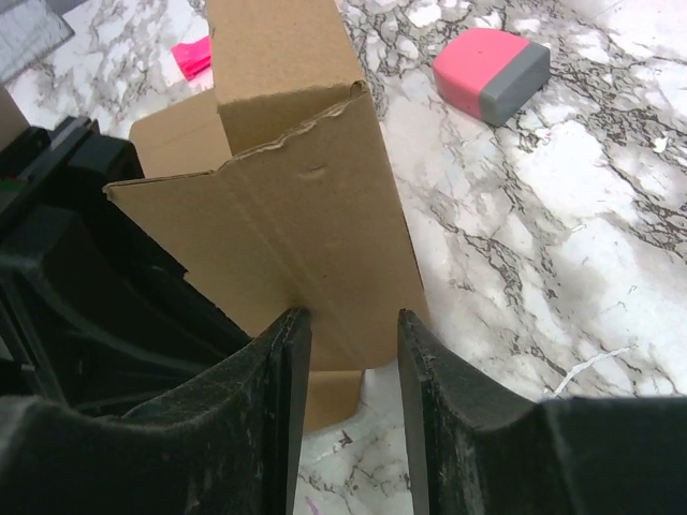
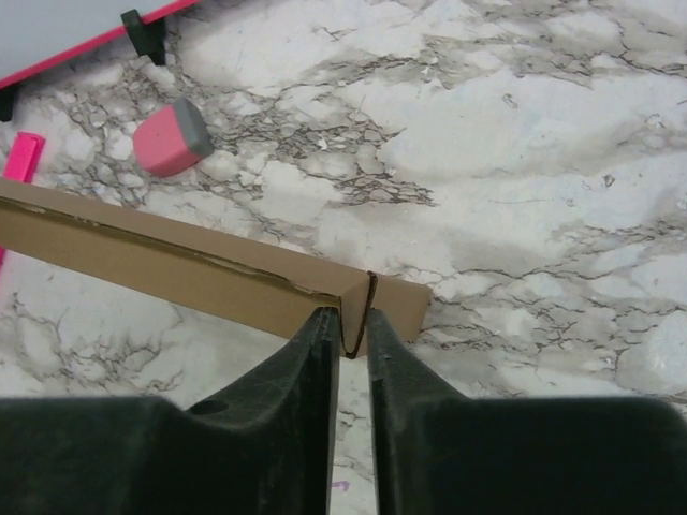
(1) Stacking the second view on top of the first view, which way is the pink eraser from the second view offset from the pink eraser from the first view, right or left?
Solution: Left.
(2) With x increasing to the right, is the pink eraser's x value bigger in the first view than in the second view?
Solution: Yes.
